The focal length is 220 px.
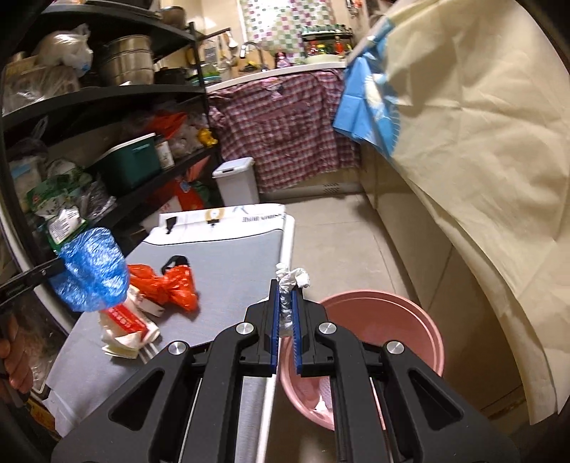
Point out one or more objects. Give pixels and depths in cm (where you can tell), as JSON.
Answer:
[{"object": "cloth-draped counter", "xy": [481, 160]}, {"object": "red-and-white carton", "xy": [128, 321], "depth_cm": 26.7}, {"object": "pink basin", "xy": [399, 321], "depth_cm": 33.5}, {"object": "red plastic bag", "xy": [167, 281], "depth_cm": 32.4}, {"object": "black shelf rack", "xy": [89, 107]}, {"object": "white tissue wad", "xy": [290, 281], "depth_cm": 11.9}]

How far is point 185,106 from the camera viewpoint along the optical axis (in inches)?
41.84

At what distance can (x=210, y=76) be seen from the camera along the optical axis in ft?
4.16

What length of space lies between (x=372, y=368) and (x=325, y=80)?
48.61 inches

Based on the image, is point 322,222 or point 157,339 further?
point 322,222

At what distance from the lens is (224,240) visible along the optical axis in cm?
52.0

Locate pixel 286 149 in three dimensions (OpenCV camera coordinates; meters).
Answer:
(0.009, -0.477, 1.183)

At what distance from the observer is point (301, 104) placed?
1.04 m

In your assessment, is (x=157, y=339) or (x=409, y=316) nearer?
(x=157, y=339)

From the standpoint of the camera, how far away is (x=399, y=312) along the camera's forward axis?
1.091ft

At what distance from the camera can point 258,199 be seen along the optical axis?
4.304 ft

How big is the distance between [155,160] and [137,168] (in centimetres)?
11.6

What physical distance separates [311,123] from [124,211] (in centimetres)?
99.7

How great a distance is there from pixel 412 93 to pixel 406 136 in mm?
94

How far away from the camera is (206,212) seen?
0.61 m

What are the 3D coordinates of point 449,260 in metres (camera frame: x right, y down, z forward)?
(0.324, 0.053, 0.338)

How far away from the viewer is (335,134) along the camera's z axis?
109.4 centimetres

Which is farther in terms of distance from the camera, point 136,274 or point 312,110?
point 312,110
